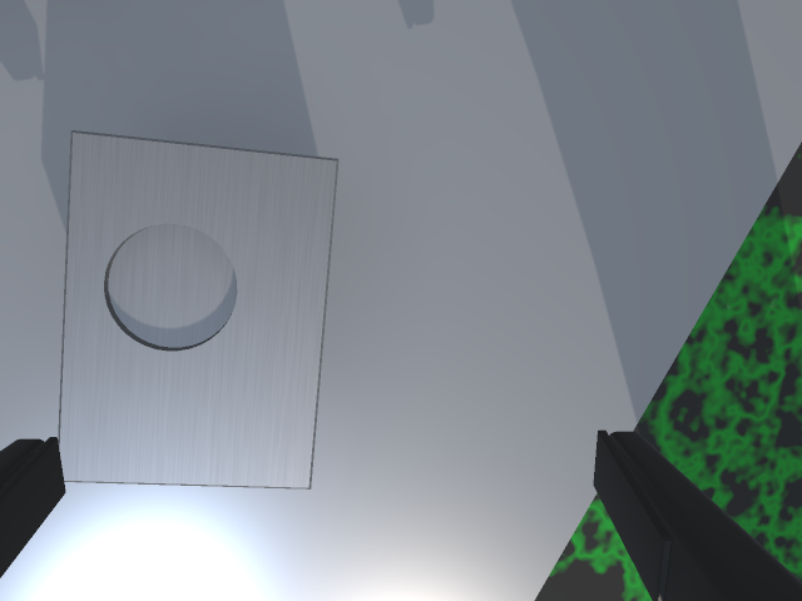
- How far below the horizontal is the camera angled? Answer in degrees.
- Approximately 78°.
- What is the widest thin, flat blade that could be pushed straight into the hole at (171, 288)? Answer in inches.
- Approximately 1 inch.
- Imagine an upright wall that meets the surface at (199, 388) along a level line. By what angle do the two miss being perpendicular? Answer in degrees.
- Approximately 0°.
